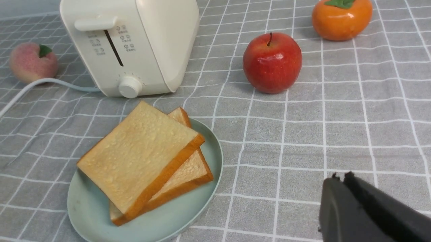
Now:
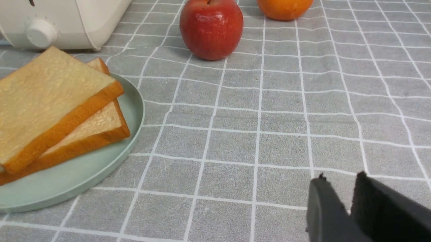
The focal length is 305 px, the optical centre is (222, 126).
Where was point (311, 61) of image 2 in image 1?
[372, 86]
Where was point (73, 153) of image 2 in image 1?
[171, 197]
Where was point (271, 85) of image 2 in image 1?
[334, 117]
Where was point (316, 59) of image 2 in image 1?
[377, 84]
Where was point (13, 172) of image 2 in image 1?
[130, 218]
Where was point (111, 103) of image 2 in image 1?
[196, 151]
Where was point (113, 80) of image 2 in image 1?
[196, 133]
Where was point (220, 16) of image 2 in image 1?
[280, 58]
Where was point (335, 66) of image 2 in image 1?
[397, 92]
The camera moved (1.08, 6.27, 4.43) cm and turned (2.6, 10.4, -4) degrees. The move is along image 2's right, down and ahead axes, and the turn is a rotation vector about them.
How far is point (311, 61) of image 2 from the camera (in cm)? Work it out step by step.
Match in image 1: (372, 86)
Lens distortion: small
Corrected for the turn = (372, 86) rotated by (-2.6, -10.4, 4) degrees = (310, 110)
Shift in y = 110 - 61 = 49 px
Pixels from centre = 110 - 126 = -16 px
Depth = (focal length * move down - pixels from centre * move ahead) / shift = (305 * 6.27 - (-16) * 4.43) / 49 = (1912.35 - (-70.88)) / 49 = 1983.23 / 49 = 40.5 cm
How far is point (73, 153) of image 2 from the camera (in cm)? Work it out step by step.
Match in image 1: (171, 197)
Lens distortion: small
Corrected for the turn = (171, 197) rotated by (-2.6, -10.4, 4) degrees = (105, 210)
Shift in y = 210 - 153 = 57 px
Pixels from centre = 210 - 126 = 84 px
Depth = (focal length * move down - pixels from centre * move ahead) / shift = (305 * 6.27 - 84 * 4.43) / 57 = (1912.35 - 372.12) / 57 = 1540.23 / 57 = 27.0 cm
